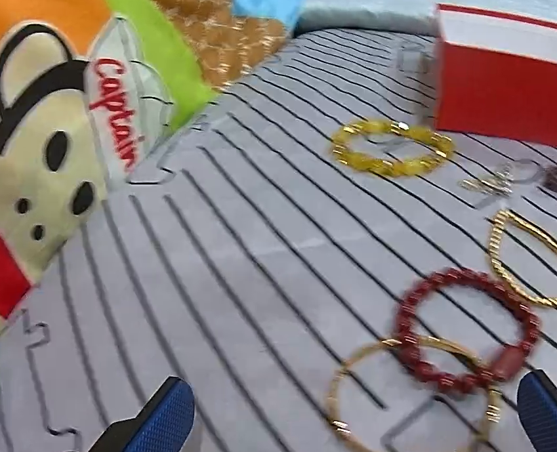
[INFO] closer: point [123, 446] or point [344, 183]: point [123, 446]
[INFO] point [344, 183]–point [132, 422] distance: 174 mm
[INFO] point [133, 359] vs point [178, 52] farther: point [178, 52]
